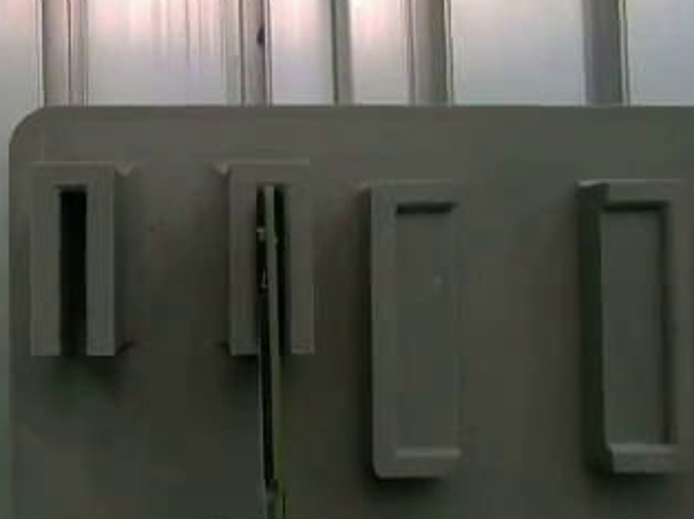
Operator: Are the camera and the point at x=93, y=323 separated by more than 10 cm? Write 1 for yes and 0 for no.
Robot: 1
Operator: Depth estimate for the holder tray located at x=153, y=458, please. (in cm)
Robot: approximately 17.9 cm
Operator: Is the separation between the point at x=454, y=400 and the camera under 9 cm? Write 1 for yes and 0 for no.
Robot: 0
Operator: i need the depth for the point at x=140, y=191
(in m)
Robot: approximately 0.177 m
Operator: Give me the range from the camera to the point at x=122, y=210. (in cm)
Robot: approximately 16.7 cm
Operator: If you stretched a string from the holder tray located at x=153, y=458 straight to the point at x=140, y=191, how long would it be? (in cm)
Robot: approximately 5.5 cm
